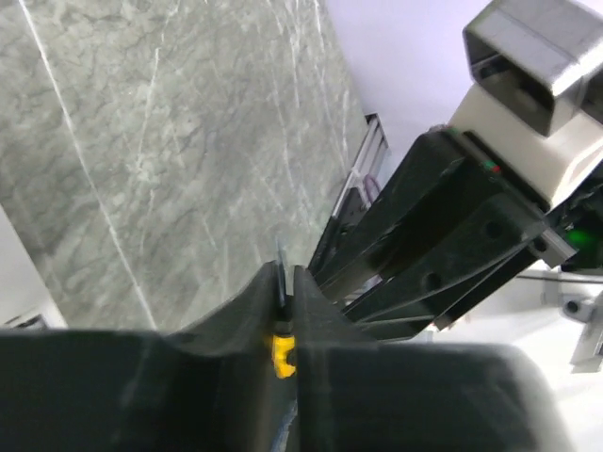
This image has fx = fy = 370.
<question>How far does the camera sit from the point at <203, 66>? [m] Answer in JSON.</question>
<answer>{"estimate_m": 0.309}</answer>
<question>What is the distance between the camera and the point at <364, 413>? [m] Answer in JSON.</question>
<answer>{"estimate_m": 0.030}</answer>
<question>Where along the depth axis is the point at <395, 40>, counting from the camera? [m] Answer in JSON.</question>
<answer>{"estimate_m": 0.554}</answer>
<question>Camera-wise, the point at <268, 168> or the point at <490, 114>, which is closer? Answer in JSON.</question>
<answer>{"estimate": "point at <490, 114>"}</answer>
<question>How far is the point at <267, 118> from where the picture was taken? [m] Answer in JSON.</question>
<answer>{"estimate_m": 0.382}</answer>
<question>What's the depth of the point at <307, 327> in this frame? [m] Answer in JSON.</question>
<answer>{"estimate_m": 0.084}</answer>
